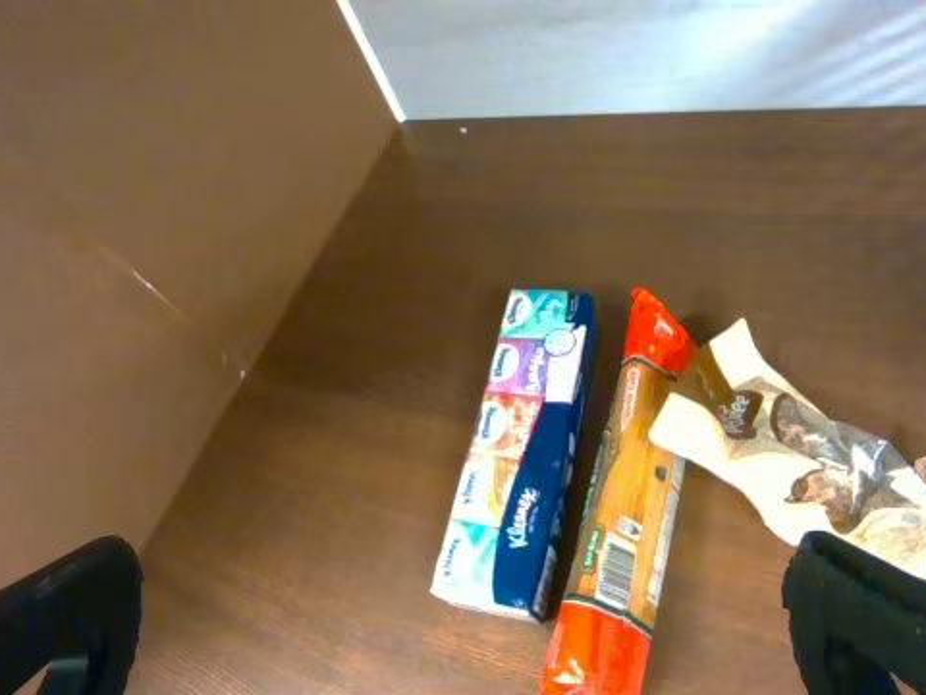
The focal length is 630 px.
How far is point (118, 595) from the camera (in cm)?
7.7
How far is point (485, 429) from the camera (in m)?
0.495
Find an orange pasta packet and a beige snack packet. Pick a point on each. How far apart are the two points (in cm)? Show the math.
Orange pasta packet: pixel (606, 618), depth ≈ 38.5 cm
Beige snack packet: pixel (824, 475), depth ≈ 40.9 cm
Difference across the image ≈ 17.0 cm
Depth difference = 40.9 − 38.5 = 2.4 cm
Straight-line distance = √(difference across the image² + depth difference²) = √(17.0² + 2.4²) = 17.2 cm
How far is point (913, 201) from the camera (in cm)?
54.5
